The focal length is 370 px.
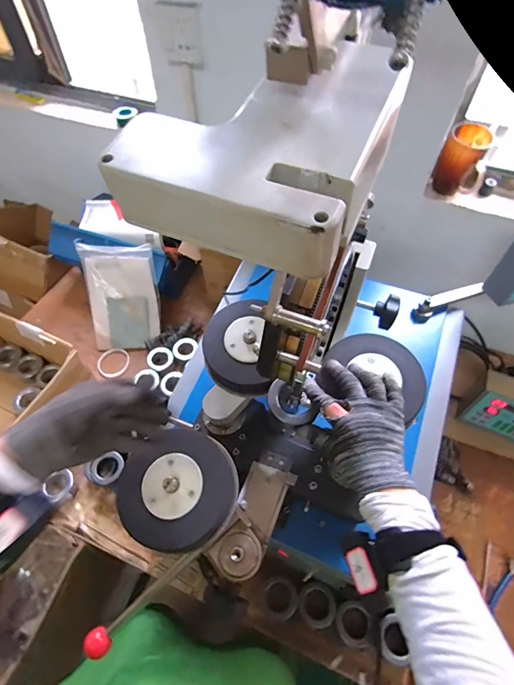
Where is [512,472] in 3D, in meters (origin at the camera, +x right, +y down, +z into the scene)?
(0.582, 0.297, 0.836)

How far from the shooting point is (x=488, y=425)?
862 mm

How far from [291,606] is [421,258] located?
2.636 ft

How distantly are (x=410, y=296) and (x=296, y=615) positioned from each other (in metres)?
0.66

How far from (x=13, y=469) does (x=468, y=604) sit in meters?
0.39

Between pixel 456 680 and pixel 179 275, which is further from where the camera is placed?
pixel 179 275

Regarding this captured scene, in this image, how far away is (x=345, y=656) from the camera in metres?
0.65

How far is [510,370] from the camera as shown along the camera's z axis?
0.91 m

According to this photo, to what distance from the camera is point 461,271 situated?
0.86 m

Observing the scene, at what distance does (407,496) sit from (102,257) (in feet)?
2.93

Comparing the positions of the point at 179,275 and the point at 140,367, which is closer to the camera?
the point at 140,367

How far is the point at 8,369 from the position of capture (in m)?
0.94

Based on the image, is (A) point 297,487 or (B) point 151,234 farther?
(B) point 151,234

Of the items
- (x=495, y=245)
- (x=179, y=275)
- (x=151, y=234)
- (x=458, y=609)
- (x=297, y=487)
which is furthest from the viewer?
(x=179, y=275)

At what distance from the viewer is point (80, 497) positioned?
2.622 feet

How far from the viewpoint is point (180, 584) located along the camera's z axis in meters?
0.70

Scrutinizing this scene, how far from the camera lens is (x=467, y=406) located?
85.3 centimetres

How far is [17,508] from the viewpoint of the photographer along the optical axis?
12.25 inches

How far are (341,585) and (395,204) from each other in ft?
2.59

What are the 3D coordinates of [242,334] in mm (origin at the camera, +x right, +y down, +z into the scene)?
(-20, -11, 509)

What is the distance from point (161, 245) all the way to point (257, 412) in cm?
58.8

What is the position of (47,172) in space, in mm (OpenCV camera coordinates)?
(-855, -693, 1493)

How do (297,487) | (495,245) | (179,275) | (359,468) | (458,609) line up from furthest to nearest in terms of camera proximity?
1. (179,275)
2. (495,245)
3. (297,487)
4. (359,468)
5. (458,609)
